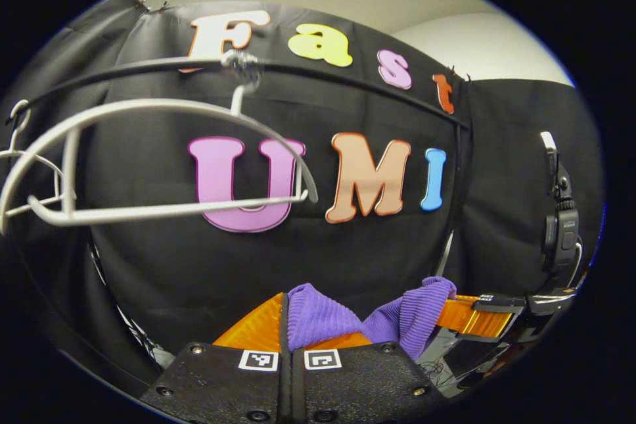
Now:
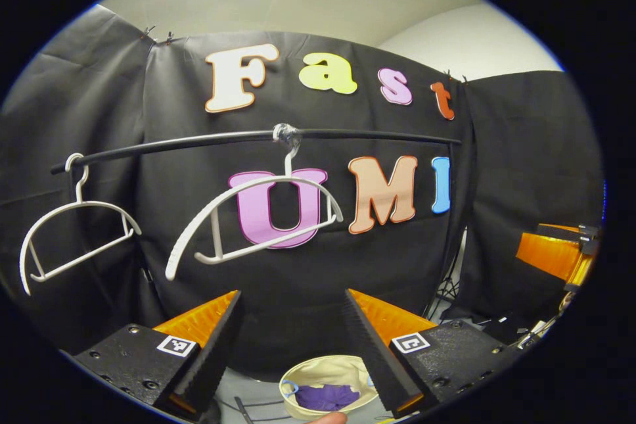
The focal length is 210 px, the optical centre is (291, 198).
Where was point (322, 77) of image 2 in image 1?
[314, 47]
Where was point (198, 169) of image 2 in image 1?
[157, 130]
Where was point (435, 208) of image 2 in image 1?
[424, 204]
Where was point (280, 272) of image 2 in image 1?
[239, 262]
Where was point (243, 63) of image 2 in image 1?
[229, 26]
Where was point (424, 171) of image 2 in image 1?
[416, 161]
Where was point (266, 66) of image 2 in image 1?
[253, 30]
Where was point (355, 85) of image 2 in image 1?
[350, 59]
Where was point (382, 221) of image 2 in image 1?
[365, 211]
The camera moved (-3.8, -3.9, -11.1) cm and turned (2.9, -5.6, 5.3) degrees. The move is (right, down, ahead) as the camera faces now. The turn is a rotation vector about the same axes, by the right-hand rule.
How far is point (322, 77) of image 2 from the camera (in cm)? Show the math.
Same point in image 1: (314, 47)
Lens distortion: too large to triangulate
Depth by eye ≈ 64.4 cm
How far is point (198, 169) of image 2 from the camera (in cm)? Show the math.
Same point in image 1: (157, 130)
Lens distortion: too large to triangulate
Depth by eye ≈ 61.3 cm
